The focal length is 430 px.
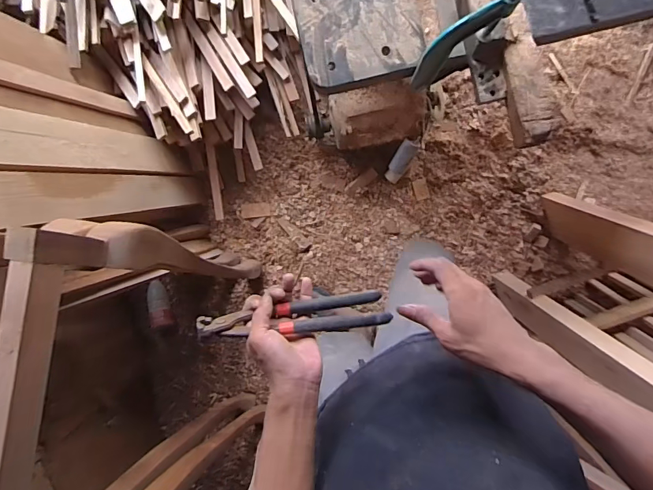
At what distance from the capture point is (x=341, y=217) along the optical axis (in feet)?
4.597

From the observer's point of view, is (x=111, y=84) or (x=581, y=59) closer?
(x=111, y=84)

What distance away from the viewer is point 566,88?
4.446 ft

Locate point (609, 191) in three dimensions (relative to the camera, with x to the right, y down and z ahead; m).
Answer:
(0.907, -0.171, 1.389)

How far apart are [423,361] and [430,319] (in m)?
0.132

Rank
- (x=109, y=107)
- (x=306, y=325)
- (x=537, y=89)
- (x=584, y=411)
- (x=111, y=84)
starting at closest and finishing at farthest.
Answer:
1. (x=584, y=411)
2. (x=306, y=325)
3. (x=537, y=89)
4. (x=109, y=107)
5. (x=111, y=84)

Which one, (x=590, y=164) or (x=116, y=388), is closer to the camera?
(x=116, y=388)

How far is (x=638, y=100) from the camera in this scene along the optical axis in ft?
4.534

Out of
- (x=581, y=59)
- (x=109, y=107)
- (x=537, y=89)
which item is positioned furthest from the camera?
(x=581, y=59)

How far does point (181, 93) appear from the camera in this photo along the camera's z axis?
1130 mm

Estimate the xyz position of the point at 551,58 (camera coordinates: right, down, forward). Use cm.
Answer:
(69.7, -58.0, 134.2)

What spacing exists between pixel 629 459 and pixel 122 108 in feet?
3.914

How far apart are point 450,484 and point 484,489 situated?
0.030 m

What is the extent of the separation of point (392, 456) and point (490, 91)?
54.4 cm

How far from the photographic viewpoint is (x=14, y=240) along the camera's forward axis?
1.685 feet

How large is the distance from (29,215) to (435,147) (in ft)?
3.618

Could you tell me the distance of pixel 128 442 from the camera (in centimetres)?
116.1

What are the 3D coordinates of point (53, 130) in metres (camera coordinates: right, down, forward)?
(-0.508, -0.213, 0.792)

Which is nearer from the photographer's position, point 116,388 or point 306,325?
point 306,325

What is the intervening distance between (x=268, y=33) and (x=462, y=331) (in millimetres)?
1116

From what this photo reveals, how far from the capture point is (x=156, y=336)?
1.365m

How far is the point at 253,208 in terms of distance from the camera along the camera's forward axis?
140.1 cm

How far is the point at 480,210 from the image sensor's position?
1404 millimetres
